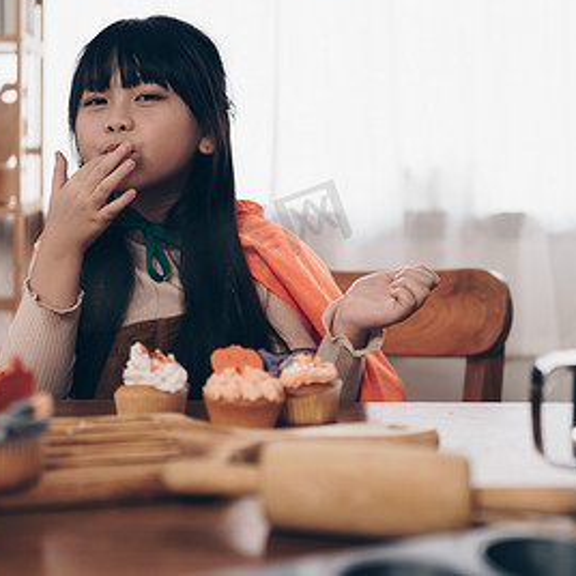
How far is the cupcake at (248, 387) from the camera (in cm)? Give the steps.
Edge pixels: (242, 347), (242, 428)
True size ~ 8.2 cm
Apparent size = 428 - 347 = 81 px
Focal length ~ 770 px
Depth = focal length * true size / apparent size = 770 * 8.2 / 81 = 78.0 cm
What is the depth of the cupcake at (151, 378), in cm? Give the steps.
Edge pixels: (114, 392), (188, 392)
True size ~ 8.1 cm
Apparent size = 188 - 114 = 74 px
Depth = focal length * true size / apparent size = 770 * 8.1 / 74 = 84.3 cm
